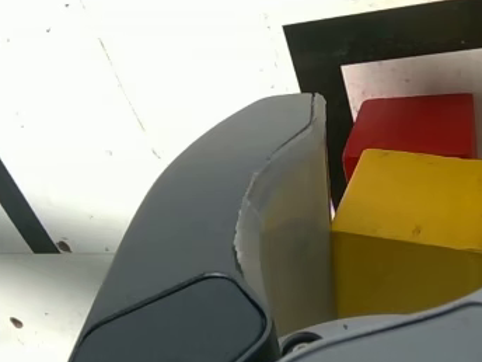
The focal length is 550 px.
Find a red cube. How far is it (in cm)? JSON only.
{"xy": [411, 126], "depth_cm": 18.4}
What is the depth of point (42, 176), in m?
0.276
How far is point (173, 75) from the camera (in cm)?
22.2
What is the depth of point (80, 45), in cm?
22.6
